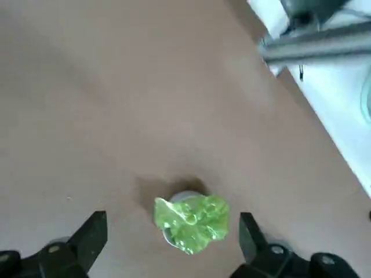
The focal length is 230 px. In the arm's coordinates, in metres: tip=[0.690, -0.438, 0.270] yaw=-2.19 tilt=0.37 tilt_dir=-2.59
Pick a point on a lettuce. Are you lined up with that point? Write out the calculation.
Lettuce: pixel (191, 223)
Going straight down, the gripper lands at: (133, 133)
Error right in the image ≈ 0.086 m
Error up in the image ≈ -0.162 m
Image right, in the arm's axes = (cos(yaw), sin(yaw)) = (cos(-2.19), sin(-2.19)) = (-0.580, -0.814)
Image up, in the arm's axes = (-sin(yaw), cos(yaw)) = (0.814, -0.580)
Move = error right × image right + error up × image up = 0.086 × (-0.580, -0.814) + (-0.162) × (0.814, -0.580) = (-0.182, 0.024) m
New position = tip + move = (0.690, -0.438) + (-0.182, 0.024) = (0.508, -0.414) m
Length of the move = √((-0.182)² + 0.024²) = 0.184 m
Lined up (within 0.02 m)? 0.184 ≥ 0.02, so no
